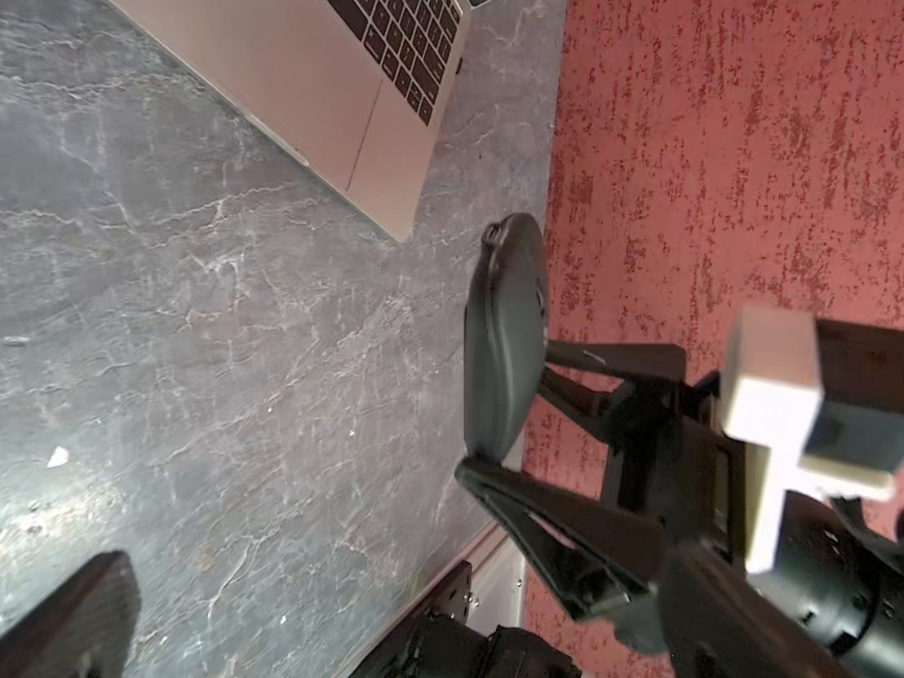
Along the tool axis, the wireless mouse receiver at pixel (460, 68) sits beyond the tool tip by 18in.
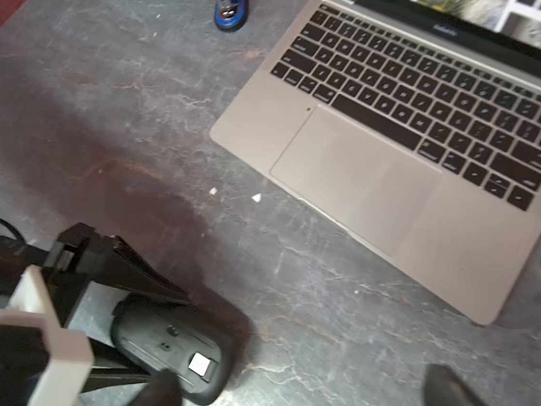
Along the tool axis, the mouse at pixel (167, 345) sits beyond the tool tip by 5in.
